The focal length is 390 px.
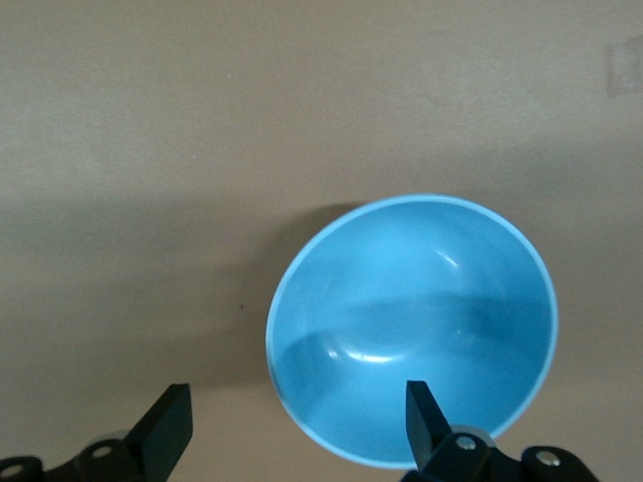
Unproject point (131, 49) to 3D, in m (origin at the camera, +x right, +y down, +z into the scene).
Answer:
(-0.097, -0.098, 0.194)

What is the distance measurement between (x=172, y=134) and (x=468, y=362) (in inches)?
7.98

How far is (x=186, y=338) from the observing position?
22.6 cm

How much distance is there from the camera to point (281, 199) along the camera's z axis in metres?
0.213

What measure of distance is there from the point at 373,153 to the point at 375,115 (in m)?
0.019

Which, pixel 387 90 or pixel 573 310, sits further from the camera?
pixel 573 310

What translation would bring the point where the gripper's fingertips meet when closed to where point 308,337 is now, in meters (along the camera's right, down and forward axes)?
(0.002, -0.012, 0.048)

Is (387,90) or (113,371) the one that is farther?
(113,371)

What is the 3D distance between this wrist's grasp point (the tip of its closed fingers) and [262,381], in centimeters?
7.8

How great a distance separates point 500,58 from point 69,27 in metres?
0.220

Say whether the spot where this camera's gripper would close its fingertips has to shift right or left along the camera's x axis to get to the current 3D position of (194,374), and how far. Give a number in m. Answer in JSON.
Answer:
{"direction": "left", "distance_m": 0.067}

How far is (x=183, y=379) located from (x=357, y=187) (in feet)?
0.501

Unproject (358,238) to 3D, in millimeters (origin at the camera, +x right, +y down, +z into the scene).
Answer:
(18, -4, 209)

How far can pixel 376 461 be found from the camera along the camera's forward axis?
0.623 ft

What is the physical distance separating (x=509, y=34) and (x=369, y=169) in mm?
102

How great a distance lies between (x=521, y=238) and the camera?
0.545 feet

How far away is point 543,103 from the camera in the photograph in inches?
8.34

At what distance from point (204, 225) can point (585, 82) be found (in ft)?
0.730

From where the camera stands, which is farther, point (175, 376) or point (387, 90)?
point (175, 376)

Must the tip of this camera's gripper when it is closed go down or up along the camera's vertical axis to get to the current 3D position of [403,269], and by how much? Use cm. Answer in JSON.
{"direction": "up", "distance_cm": 4.9}

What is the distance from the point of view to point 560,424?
25.5 cm

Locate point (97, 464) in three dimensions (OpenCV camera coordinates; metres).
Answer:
(-0.059, 0.057, 0.100)

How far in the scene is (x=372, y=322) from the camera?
0.224 metres

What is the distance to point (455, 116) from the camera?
21.0cm

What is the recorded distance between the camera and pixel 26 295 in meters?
0.216
